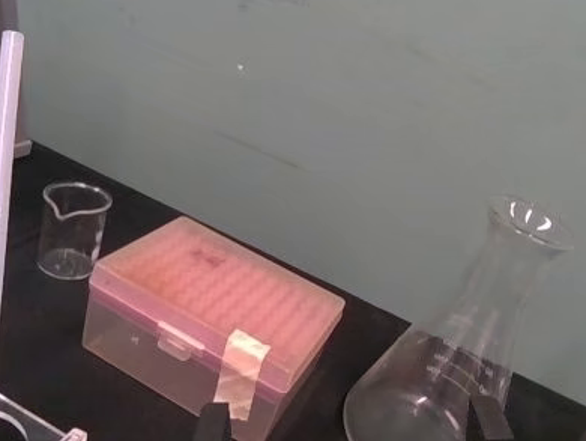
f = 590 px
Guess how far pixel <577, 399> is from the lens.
Approx. 67.7 centimeters.
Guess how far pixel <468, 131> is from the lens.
Approx. 62.8 centimeters.
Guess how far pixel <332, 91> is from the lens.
Approx. 66.9 centimeters.
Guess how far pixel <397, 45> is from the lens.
Approx. 62.7 centimeters.
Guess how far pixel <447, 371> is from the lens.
Approx. 28.7 centimeters.
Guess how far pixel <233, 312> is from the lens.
Approx. 30.3 centimeters.
